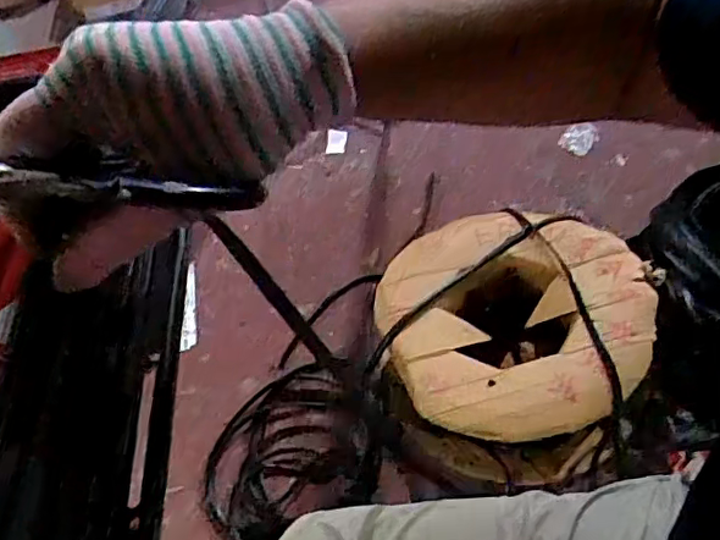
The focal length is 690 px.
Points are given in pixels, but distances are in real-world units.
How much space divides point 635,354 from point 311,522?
0.636 metres

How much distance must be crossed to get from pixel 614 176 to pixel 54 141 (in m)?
1.408

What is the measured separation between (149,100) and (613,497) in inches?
20.64

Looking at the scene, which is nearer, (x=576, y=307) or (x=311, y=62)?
(x=311, y=62)

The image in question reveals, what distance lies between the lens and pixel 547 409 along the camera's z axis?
3.429ft

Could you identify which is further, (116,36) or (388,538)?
(388,538)

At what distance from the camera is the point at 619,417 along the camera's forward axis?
1.160 metres

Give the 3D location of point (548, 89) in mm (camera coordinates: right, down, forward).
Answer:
(107, -102, 388)

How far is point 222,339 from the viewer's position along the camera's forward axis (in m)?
1.466

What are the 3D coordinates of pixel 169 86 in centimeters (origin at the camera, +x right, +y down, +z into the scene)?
(-6.9, -6.6, 24.8)

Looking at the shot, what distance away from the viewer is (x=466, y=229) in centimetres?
130.8

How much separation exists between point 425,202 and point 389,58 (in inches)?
46.92

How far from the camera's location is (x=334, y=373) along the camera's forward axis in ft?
4.379

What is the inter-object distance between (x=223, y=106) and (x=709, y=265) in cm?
111.7

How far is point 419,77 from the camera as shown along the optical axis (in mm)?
345

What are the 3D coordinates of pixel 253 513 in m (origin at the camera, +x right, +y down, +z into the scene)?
(-0.189, 0.431, 1.212)

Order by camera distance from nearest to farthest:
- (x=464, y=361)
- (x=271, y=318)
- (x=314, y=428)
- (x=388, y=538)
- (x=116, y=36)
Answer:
(x=116, y=36) < (x=388, y=538) < (x=464, y=361) < (x=314, y=428) < (x=271, y=318)

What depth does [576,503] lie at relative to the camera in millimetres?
599

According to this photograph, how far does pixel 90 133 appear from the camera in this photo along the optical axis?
0.248 meters

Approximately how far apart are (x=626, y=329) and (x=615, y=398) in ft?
0.407

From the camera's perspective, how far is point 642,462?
1141 mm

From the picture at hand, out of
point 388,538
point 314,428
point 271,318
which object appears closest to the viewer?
point 388,538
